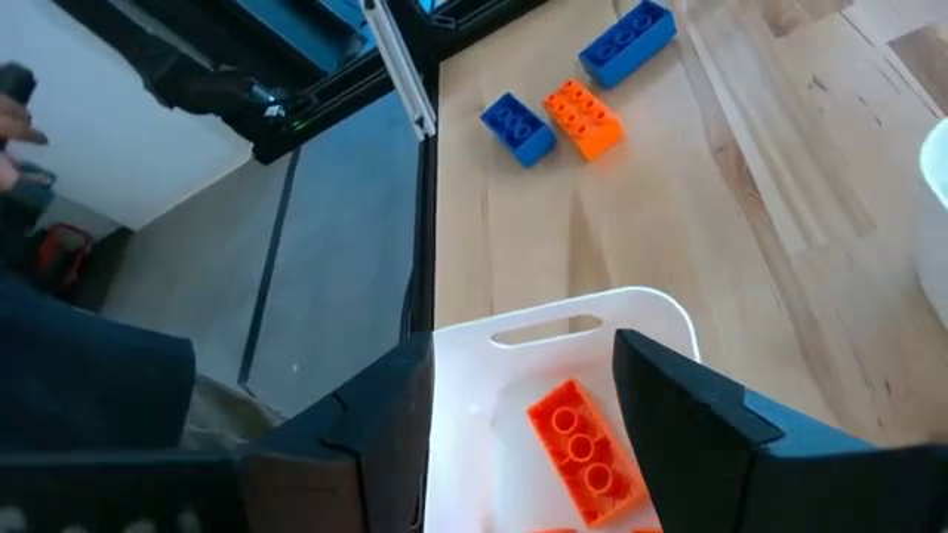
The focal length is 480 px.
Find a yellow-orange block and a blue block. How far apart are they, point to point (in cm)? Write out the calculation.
Yellow-orange block: at (581, 113), depth ≈ 34.2 cm
Blue block: at (528, 138), depth ≈ 35.7 cm
Gap in the image plane ≈ 3.9 cm
Depth gap = 35.7 − 34.2 = 1.5 cm
Distance = √(gap in the image plane² + depth gap²) = √(3.9² + 1.5²) = 4.2 cm
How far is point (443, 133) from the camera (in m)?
0.45
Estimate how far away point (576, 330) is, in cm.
29.1
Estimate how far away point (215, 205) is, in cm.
269.8
